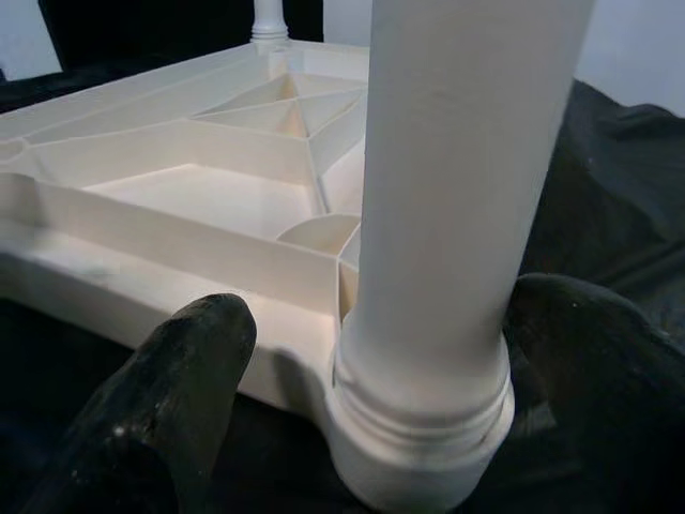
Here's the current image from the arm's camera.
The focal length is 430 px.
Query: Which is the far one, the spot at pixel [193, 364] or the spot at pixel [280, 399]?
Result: The farther one is the spot at pixel [280, 399].
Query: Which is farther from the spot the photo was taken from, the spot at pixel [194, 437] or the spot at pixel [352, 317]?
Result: the spot at pixel [352, 317]
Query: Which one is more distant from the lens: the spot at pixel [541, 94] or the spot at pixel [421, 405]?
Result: The spot at pixel [421, 405], it's more distant.
